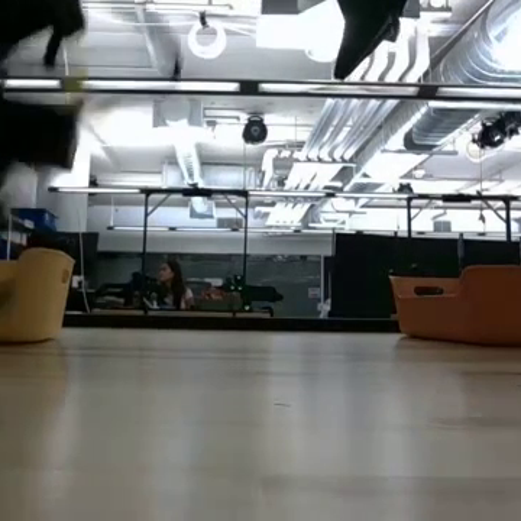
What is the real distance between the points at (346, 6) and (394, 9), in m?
0.092
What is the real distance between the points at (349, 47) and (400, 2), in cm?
7.7
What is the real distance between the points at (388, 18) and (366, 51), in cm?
3.9
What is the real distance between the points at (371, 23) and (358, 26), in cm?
1.5
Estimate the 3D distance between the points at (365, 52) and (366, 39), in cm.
2.0
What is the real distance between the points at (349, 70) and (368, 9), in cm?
6.0
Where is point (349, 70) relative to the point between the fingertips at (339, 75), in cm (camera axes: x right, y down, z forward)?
1.0, -0.4, -0.5
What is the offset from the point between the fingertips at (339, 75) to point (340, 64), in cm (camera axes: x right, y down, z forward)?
0.0, -0.9, -0.8
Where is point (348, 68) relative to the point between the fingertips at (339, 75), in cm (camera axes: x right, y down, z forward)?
0.7, -0.4, -1.0
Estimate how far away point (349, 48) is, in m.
0.504
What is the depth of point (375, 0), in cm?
46.9
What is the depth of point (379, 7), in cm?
46.7
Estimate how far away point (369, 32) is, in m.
0.489
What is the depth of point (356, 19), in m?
0.496
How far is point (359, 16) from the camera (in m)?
0.495
